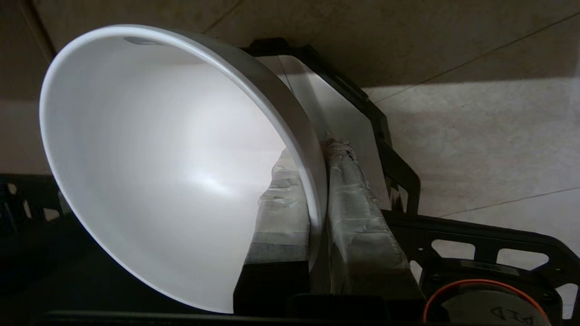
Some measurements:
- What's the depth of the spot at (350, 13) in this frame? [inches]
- Roughly 22 inches.
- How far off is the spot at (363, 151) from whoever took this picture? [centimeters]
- Looks like 45 centimeters.
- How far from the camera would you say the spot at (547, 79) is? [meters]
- The depth is 0.51 meters.
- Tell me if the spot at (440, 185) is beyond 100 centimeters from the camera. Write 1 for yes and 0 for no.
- 0
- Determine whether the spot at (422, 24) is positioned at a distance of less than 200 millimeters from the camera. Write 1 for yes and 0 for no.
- 0
